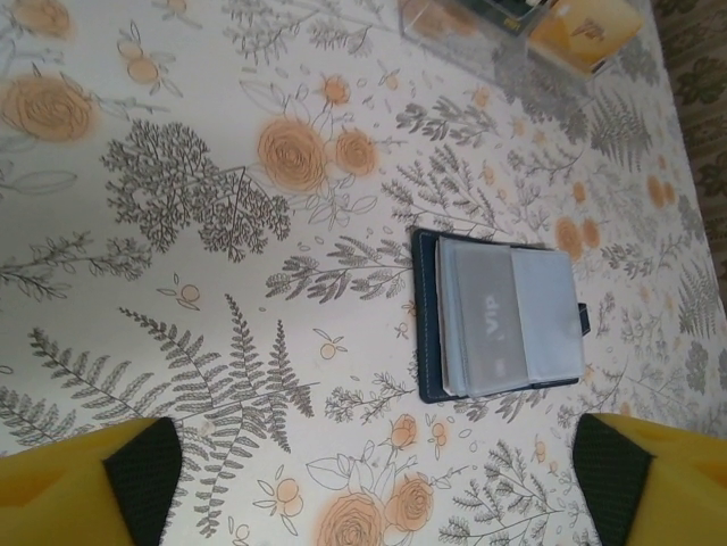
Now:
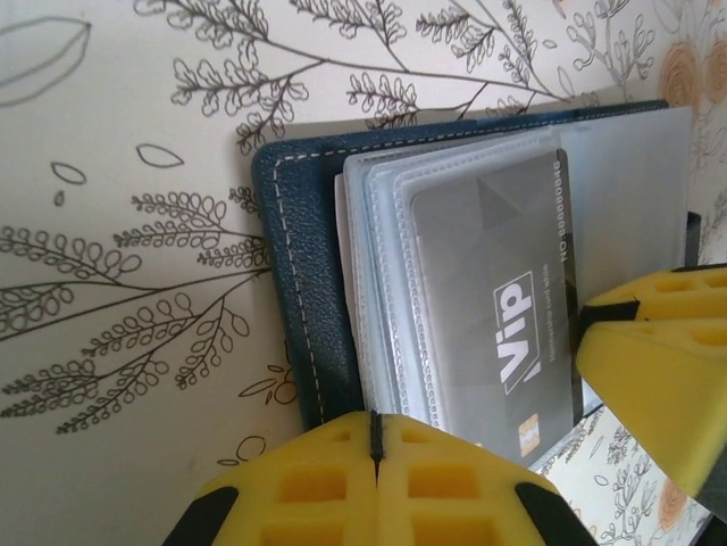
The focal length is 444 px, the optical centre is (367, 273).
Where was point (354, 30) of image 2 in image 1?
[435, 203]
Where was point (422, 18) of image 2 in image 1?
[454, 201]
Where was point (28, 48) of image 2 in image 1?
[366, 202]
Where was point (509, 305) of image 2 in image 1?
[489, 303]
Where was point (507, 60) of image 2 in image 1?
[484, 217]
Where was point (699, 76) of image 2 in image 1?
[578, 233]
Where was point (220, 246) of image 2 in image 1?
[399, 258]
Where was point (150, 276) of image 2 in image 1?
[383, 261]
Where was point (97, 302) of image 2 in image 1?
[371, 264]
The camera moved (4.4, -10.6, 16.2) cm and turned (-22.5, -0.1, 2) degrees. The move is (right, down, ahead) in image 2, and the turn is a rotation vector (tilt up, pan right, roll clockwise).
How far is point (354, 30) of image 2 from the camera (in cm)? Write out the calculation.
Same point in image 1: (435, 203)
Lens distortion: small
Corrected for the turn = (435, 203) rotated by (22.5, 0.1, -2) degrees = (440, -2)
Shift in x = 440 - 354 = 86 px
Pixels from centre = 440 - 367 = 73 px
Depth = (focal length · move right - pixels from centre · move ahead) / shift = (444 · 4.4 - 73 · 16.2) / 86 = (1953.6 - 1182.6) / 86 = 771 / 86 = 9.0 cm
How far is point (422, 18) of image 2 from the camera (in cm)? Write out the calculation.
Same point in image 1: (454, 201)
Lens distortion: small
Corrected for the turn = (454, 201) rotated by (22.5, 0.1, -2) degrees = (463, -5)
Shift in x = 463 - 422 = 41 px
Pixels from centre = 463 - 367 = 96 px
Depth = (focal length · move right - pixels from centre · move ahead) / shift = (444 · 4.4 - 96 · 16.2) / 41 = (1953.6 - 1555.2) / 41 = 398.4 / 41 = 9.7 cm
